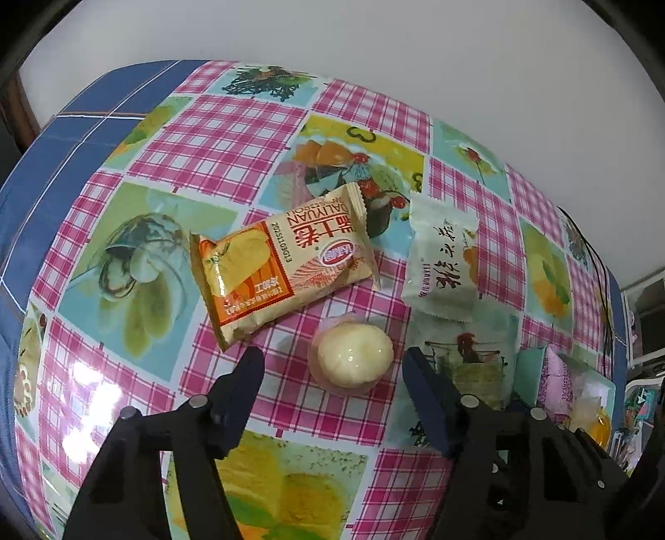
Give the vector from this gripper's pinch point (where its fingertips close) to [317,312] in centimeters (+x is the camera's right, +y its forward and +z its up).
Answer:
(-0.8, 1.8, 1.9)

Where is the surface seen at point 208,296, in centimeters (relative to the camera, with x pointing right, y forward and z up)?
(-6.2, 11.8, -0.5)

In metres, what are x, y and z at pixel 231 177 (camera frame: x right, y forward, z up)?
(-0.071, 0.161, 0.077)

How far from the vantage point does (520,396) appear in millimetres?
149

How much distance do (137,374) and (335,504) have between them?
0.140 meters

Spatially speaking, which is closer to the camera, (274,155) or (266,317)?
(266,317)

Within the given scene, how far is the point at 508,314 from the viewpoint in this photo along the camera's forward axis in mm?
182

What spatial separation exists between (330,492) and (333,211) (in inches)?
6.38

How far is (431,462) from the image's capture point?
13.2 centimetres

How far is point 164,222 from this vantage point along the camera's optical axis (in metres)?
0.142

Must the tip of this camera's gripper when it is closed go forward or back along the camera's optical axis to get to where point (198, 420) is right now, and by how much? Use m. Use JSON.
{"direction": "back", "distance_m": 0.067}

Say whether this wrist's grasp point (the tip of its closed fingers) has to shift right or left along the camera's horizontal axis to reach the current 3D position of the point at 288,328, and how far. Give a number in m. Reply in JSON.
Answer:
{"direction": "left", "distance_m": 0.024}

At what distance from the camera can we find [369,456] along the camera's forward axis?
0.127 m

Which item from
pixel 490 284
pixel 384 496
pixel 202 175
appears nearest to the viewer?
pixel 384 496

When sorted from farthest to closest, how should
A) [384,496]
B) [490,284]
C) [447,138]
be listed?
[447,138]
[490,284]
[384,496]

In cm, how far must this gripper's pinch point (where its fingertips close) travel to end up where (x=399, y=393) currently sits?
5.5

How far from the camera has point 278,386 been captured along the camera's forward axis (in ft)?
0.428

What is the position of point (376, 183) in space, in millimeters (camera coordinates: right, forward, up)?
(35, 185, 79)

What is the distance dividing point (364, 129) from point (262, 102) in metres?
0.103

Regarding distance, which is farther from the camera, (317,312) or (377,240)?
(377,240)

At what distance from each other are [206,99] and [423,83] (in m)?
0.242

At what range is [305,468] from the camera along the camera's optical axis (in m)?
0.118

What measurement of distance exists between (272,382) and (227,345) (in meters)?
0.032

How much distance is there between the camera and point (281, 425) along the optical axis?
4.87 inches

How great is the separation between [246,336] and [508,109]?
37.1 cm

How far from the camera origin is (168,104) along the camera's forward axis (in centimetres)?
17.7

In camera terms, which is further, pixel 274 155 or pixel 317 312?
pixel 274 155
